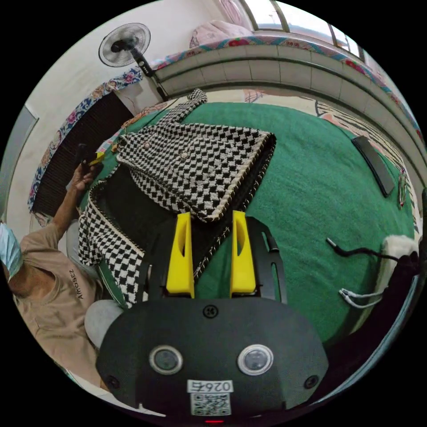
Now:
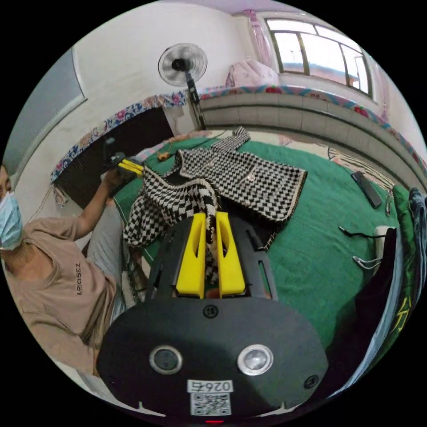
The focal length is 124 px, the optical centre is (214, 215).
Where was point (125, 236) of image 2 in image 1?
[80, 259]
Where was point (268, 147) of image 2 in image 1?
[225, 108]
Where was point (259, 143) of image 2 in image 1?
[216, 104]
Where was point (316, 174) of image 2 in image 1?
[295, 138]
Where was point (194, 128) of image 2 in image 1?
[157, 101]
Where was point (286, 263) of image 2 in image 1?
hidden
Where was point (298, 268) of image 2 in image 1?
hidden
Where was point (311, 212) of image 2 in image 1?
[278, 212]
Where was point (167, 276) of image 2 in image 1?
on the gripper
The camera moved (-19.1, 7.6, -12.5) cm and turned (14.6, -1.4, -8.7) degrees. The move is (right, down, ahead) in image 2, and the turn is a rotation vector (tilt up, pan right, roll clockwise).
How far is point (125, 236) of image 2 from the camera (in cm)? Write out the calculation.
Same point in image 1: (80, 259)
Lens distortion: too large to triangulate
Depth ~ 37.1 cm
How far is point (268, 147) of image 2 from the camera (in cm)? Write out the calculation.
Same point in image 1: (225, 108)
Lens distortion: too large to triangulate
Depth ~ 58.9 cm
